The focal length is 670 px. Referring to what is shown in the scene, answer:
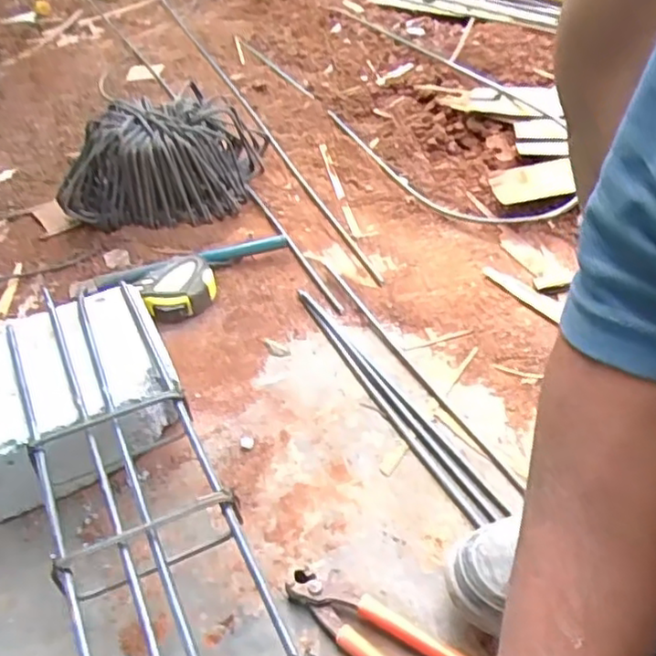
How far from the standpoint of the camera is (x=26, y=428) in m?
0.655

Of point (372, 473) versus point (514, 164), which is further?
point (514, 164)

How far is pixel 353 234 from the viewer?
39.98 inches

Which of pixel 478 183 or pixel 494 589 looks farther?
pixel 478 183

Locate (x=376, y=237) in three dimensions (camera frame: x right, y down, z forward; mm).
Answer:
(73, -136, 1007)

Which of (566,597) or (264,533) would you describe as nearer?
(566,597)

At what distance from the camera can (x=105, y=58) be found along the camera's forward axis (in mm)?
1702

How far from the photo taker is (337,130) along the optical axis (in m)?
1.255

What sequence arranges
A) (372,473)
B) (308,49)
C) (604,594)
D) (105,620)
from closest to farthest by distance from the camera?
(604,594), (105,620), (372,473), (308,49)

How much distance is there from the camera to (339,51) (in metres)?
1.507

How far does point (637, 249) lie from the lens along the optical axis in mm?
294

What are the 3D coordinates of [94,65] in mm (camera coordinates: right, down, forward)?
(-589, -663, 1700)

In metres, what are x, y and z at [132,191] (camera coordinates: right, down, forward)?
(-0.299, -0.209, 1.031)

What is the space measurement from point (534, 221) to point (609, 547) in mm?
751

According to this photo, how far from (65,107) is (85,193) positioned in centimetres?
54.8

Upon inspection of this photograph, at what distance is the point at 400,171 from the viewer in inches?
44.25

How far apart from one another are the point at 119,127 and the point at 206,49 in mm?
725

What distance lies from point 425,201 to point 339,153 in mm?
224

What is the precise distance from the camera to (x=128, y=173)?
1.010 m

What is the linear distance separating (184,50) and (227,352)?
1105 mm

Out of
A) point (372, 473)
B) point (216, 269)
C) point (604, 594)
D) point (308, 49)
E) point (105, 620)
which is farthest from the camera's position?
point (308, 49)

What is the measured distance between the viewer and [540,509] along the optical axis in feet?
1.068

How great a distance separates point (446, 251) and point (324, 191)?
261 millimetres
